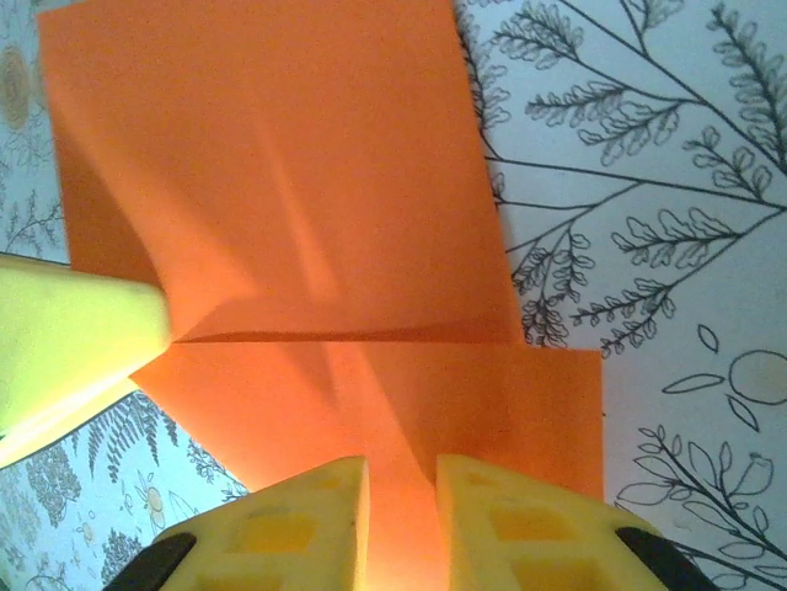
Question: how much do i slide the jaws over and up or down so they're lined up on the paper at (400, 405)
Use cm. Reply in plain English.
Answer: Slide 0.0 centimetres to the left and 0.3 centimetres up.

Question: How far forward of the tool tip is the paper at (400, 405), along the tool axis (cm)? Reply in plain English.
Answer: Something like 1.8 centimetres.

